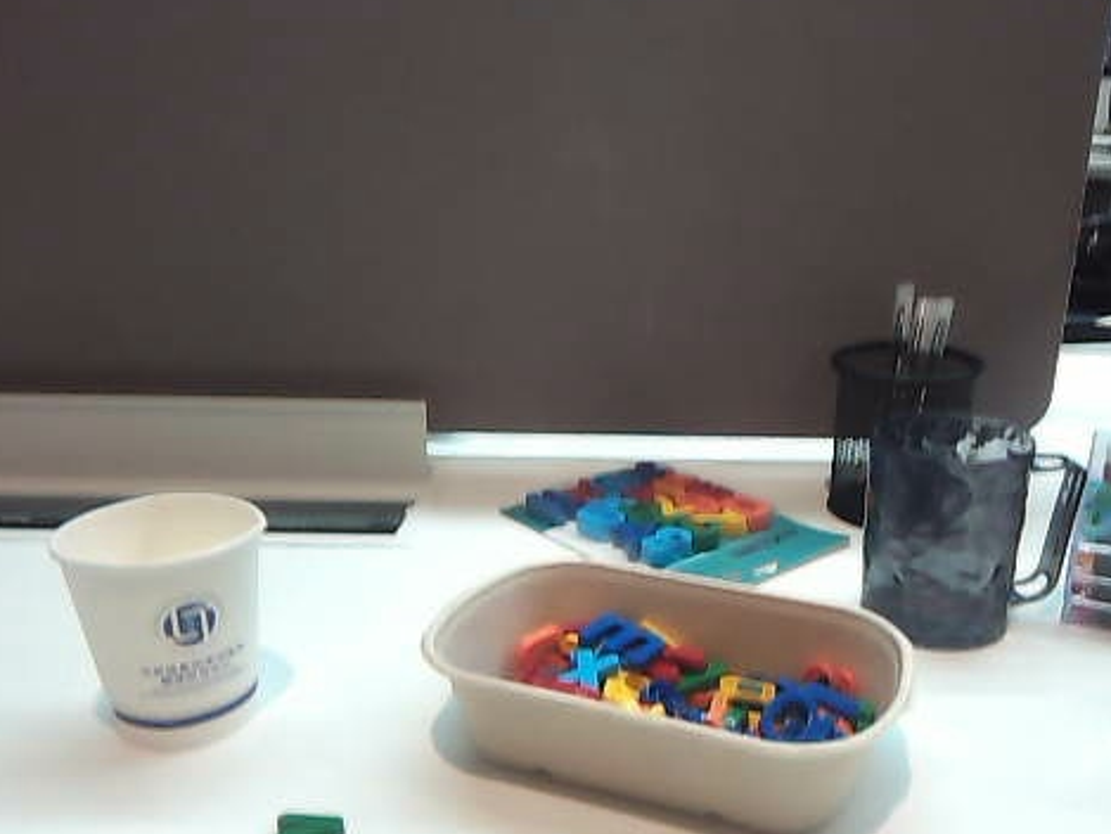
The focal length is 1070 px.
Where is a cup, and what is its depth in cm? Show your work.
Location: (164, 614)
Endpoints: (157, 494), (157, 730)
Size in the image = 730 - 494 = 236 px
Actual size: about 9.6 cm
Depth = focal length * actual size / size in the image = 1070 * 9.6 / 236 = 43.5 cm
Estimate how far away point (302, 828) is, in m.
0.38
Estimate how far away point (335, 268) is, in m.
0.69
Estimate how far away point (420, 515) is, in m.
0.66
